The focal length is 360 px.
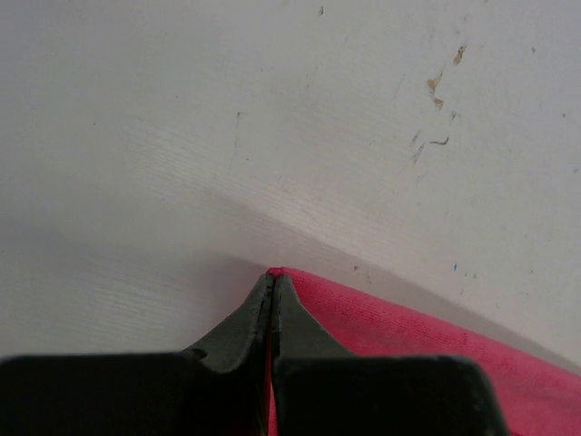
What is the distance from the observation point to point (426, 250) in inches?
9.78

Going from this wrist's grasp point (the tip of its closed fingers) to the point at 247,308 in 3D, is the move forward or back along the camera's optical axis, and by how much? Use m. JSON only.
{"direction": "back", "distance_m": 0.044}

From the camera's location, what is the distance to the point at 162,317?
20.6 centimetres

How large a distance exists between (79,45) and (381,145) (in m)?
0.191

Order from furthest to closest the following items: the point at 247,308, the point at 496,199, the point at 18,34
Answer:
the point at 496,199, the point at 18,34, the point at 247,308

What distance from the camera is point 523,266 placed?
0.269 metres

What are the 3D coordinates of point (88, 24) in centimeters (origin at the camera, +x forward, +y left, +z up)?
(19.7, 11.7, 11.1)

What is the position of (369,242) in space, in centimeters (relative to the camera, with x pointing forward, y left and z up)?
(23.8, -4.9, -1.4)

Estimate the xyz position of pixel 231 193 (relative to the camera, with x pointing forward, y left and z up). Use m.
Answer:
(0.216, 0.039, 0.017)

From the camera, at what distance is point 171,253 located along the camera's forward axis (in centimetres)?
20.7

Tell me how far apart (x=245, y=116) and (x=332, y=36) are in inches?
3.19

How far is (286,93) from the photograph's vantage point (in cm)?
22.5

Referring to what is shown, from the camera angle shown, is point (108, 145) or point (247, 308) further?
point (108, 145)

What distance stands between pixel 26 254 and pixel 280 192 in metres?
0.145

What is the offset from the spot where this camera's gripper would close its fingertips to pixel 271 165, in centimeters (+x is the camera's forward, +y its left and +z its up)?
(7.4, 0.7, 5.9)

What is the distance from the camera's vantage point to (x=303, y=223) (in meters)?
0.227

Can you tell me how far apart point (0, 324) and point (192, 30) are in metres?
0.196

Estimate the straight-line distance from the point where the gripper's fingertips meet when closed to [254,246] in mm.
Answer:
74

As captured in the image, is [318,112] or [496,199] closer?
[318,112]

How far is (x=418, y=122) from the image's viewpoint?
247 mm

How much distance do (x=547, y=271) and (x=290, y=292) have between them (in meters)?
0.254

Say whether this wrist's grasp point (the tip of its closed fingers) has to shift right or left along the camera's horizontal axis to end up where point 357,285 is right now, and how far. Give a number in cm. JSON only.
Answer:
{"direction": "right", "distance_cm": 4.9}

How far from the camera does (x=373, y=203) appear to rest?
0.239 m

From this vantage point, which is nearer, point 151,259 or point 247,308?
point 247,308

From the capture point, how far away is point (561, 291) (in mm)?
278

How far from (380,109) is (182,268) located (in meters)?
0.165

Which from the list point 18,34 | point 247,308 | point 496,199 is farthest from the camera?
point 496,199
